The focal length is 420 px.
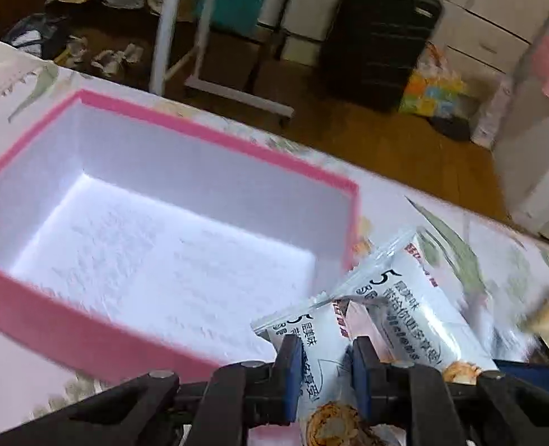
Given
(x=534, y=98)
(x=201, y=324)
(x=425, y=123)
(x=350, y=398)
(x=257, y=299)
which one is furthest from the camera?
(x=425, y=123)

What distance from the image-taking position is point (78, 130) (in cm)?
38.4

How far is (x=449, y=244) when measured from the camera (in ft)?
1.64

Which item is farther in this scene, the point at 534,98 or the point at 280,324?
the point at 534,98

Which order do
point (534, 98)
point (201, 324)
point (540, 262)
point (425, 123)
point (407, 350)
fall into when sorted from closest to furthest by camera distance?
point (407, 350)
point (201, 324)
point (540, 262)
point (534, 98)
point (425, 123)

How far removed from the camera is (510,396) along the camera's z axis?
75 mm

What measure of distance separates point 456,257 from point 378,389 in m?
0.44

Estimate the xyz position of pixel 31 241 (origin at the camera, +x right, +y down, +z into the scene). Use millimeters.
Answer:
(-234, 14, 354)

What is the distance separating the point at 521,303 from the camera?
1.500 ft

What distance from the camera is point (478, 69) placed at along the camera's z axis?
5.192ft

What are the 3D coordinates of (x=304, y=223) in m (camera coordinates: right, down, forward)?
(0.029, 0.000, 0.403)

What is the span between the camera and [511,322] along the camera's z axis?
0.43 meters

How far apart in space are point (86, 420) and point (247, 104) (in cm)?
136.4

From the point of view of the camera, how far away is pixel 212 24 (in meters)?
1.32

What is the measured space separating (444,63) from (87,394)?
1.77 meters

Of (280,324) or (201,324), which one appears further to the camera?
(201,324)

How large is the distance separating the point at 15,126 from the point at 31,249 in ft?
0.76

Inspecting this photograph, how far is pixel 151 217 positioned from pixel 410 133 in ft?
4.55

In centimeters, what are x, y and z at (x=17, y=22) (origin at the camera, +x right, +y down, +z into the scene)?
(-73.5, -56.4, 91.3)

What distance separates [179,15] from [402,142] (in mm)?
951

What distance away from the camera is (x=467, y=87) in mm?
1649

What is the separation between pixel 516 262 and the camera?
0.52 metres

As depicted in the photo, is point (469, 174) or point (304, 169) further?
point (469, 174)
